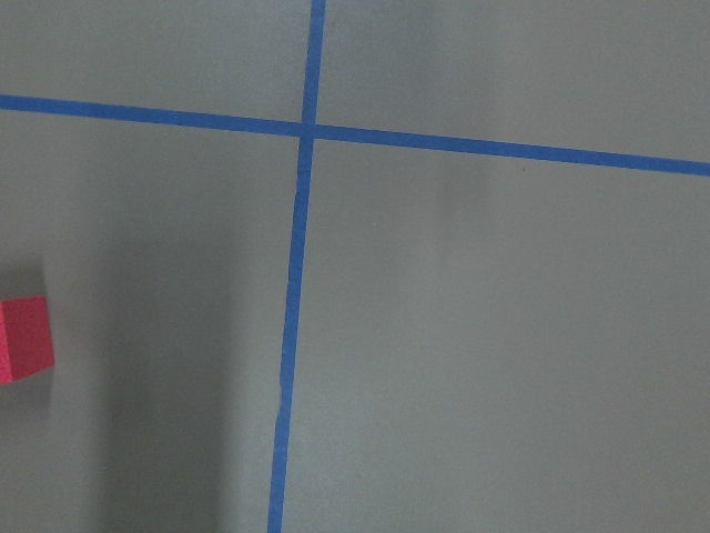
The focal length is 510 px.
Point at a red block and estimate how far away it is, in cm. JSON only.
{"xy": [26, 338], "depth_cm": 32.2}
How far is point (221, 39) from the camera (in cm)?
36.2
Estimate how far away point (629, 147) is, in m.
0.382
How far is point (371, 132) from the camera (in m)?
0.369
